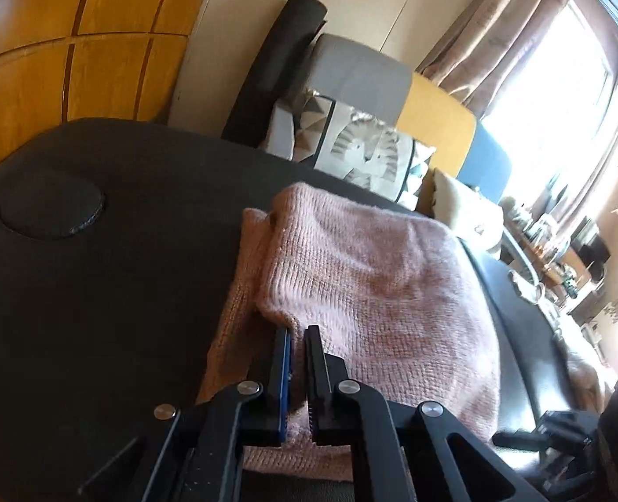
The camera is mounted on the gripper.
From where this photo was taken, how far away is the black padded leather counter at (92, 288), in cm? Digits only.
16.0
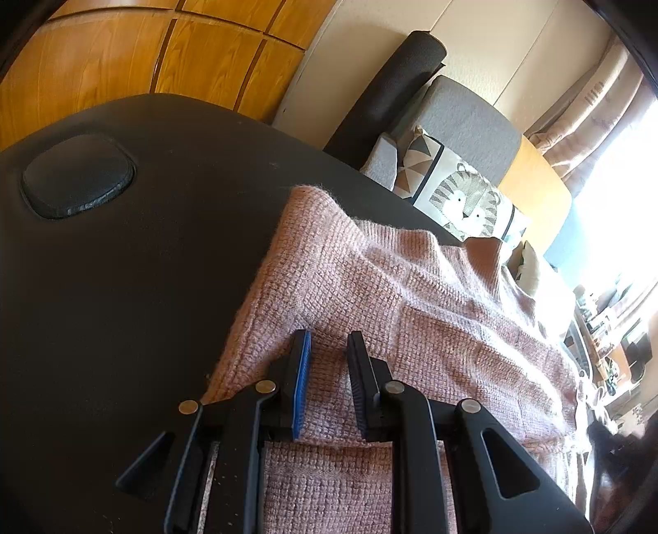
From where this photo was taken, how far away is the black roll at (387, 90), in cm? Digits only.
65.5
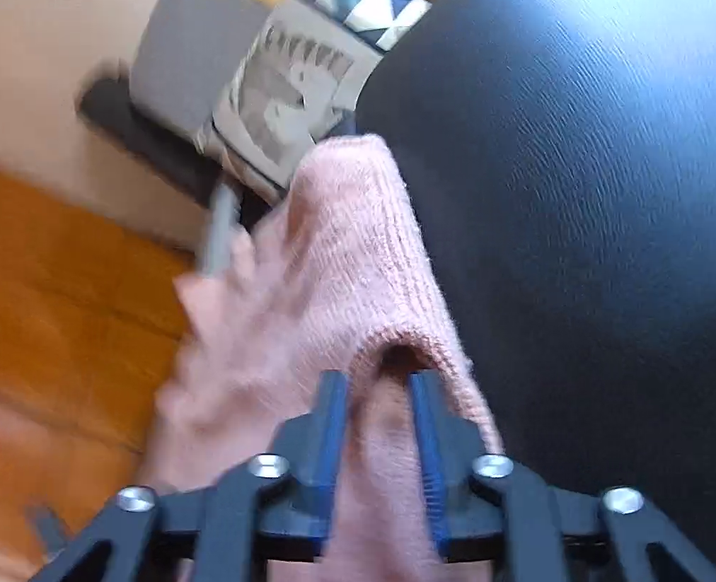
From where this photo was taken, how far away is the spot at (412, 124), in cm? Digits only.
26.2
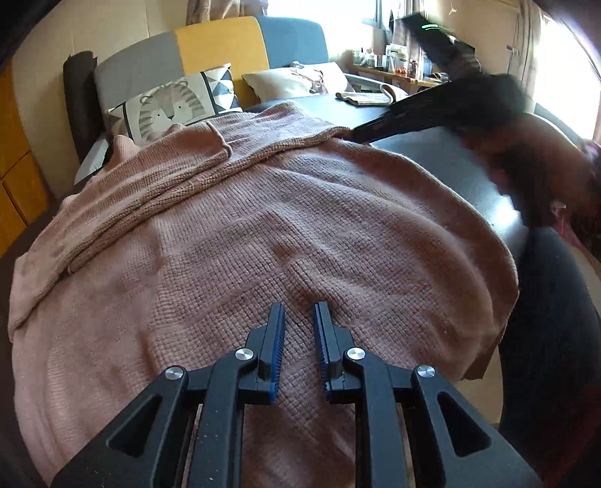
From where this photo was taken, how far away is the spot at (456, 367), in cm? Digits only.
9.2
